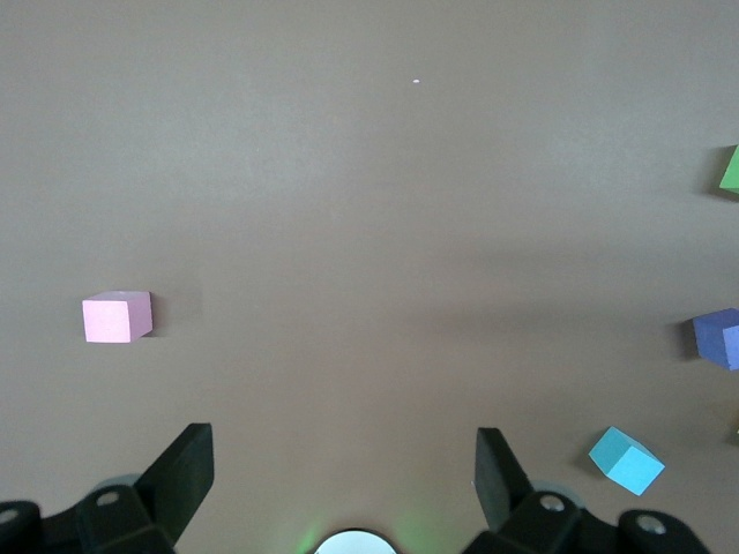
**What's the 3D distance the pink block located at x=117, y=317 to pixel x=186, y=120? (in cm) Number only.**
28.9

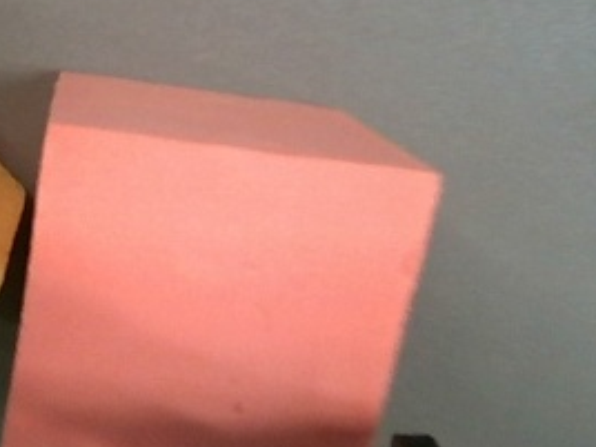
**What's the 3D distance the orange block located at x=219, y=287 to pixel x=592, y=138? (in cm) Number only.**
11.3

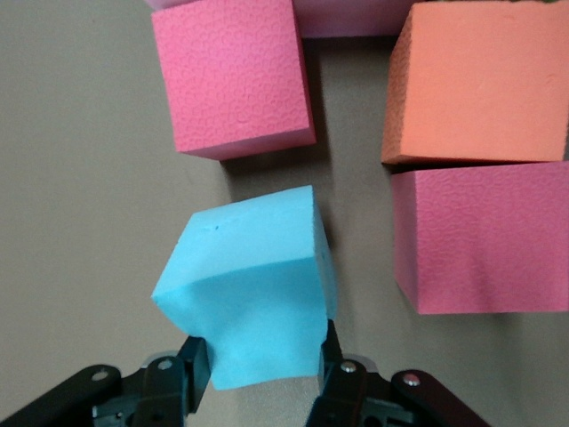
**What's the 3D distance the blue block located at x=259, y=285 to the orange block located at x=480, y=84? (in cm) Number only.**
11.4

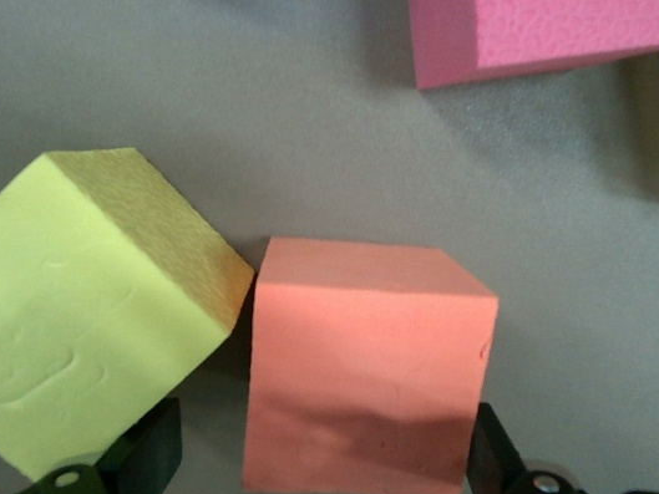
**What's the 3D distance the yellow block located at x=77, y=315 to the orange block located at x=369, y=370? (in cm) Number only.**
7.0

